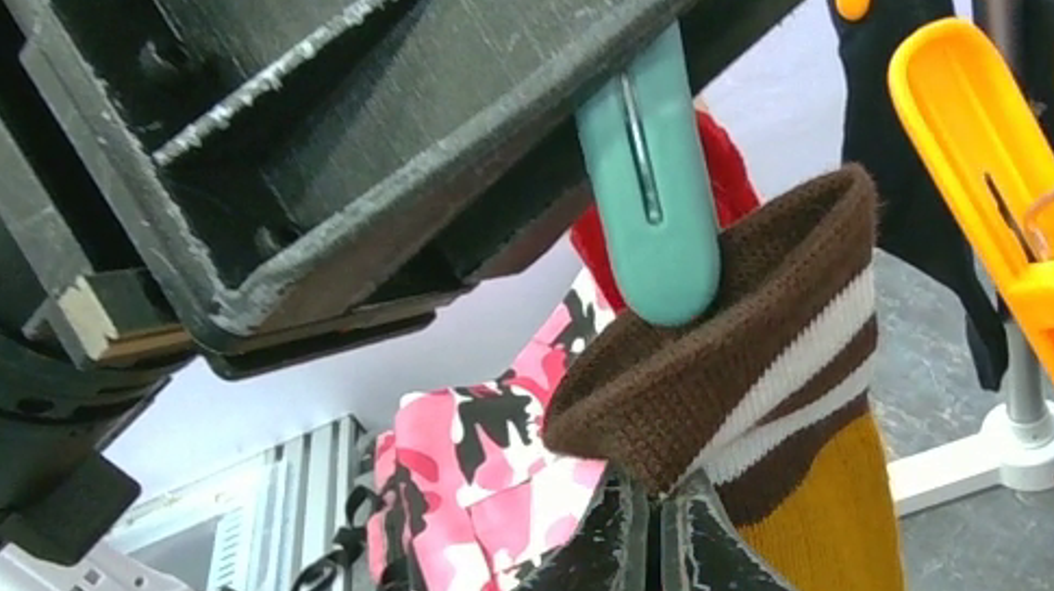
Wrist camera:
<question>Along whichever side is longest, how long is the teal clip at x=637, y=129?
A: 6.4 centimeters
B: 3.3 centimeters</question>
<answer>B</answer>
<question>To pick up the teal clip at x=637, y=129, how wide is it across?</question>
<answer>1.4 centimeters</answer>
